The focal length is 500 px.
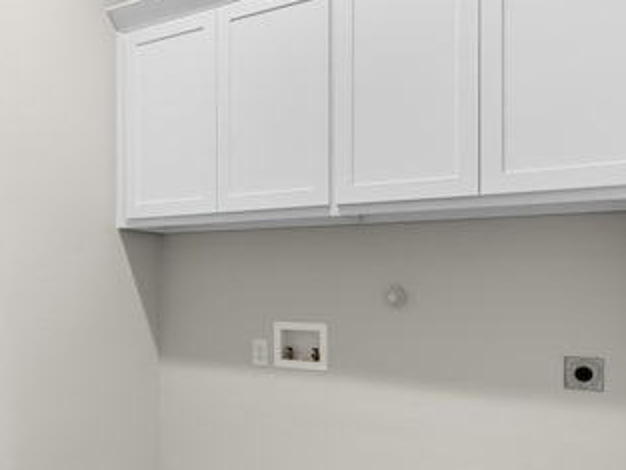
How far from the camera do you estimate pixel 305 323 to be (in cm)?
207

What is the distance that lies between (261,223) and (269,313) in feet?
1.35

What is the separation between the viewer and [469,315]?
184cm

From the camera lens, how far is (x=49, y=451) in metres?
1.70

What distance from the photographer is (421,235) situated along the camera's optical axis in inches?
75.9

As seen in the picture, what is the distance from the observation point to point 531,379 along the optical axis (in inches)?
68.9

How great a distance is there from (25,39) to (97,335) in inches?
44.0

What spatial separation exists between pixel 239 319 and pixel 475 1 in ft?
4.72

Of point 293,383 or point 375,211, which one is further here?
point 293,383

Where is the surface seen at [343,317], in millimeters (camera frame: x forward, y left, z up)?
(2012, -110, -335)

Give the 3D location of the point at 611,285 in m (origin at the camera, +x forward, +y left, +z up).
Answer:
(1.70, -0.93, -0.17)

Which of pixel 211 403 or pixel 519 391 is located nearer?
pixel 519 391

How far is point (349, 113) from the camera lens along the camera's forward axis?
68.4 inches

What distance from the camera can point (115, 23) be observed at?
6.96 feet

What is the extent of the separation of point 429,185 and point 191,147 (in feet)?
3.05

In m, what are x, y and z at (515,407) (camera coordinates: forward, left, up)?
(1.76, -0.68, -0.59)

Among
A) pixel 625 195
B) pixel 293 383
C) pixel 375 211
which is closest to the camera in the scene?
pixel 625 195

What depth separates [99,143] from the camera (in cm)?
202

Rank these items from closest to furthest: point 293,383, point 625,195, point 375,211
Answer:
point 625,195, point 375,211, point 293,383

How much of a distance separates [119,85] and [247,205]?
2.73ft

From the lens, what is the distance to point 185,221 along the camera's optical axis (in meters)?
2.01

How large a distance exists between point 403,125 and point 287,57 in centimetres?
50

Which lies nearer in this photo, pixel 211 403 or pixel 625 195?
pixel 625 195
